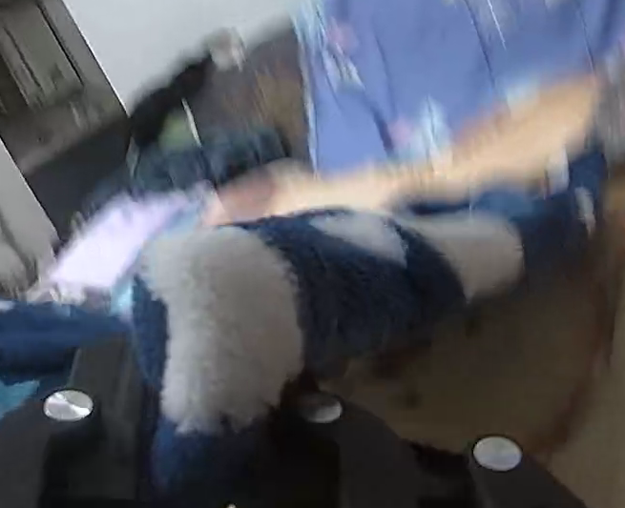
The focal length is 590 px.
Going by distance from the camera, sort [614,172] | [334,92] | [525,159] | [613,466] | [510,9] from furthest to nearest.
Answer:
[334,92]
[510,9]
[525,159]
[614,172]
[613,466]

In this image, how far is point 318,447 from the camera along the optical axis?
88 mm

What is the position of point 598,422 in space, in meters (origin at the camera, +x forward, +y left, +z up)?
(0.334, -0.184, -0.112)

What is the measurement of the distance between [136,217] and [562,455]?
1.169 metres

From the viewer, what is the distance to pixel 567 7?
1.100 m

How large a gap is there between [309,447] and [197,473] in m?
0.017

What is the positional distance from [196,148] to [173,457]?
159.4 cm

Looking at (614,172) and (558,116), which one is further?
(558,116)

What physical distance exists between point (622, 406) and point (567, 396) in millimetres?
40

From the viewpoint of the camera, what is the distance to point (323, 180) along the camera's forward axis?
3.823 feet

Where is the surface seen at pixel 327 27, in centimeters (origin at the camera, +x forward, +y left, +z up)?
(147.3, -5.3, 59.0)

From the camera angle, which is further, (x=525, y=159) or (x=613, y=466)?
(x=525, y=159)

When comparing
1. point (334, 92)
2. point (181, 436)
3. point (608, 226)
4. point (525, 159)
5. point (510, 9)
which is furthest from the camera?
point (334, 92)

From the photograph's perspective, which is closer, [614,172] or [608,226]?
[608,226]

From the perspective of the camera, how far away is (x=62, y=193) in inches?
132.67

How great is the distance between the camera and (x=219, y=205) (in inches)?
46.98

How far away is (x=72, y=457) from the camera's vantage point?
7.7 centimetres

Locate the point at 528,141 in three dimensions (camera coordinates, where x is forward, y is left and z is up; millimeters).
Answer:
(853, -336, 157)

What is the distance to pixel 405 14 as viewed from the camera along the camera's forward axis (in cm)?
133.5

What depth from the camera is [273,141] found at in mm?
1568

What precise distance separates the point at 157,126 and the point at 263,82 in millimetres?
468

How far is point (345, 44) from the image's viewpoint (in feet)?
4.738

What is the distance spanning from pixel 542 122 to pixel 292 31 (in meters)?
0.915
